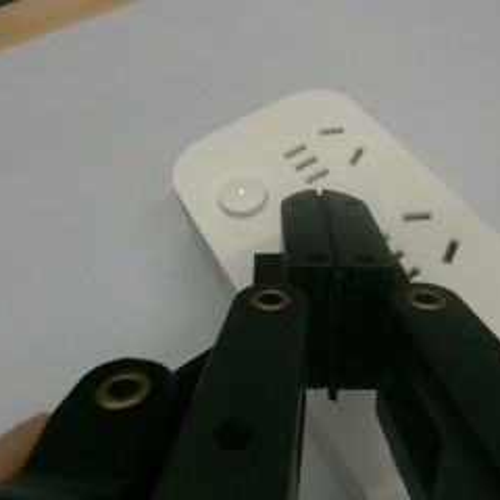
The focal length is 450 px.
grip width for the round switch button located at (244, 194):
0.015 m
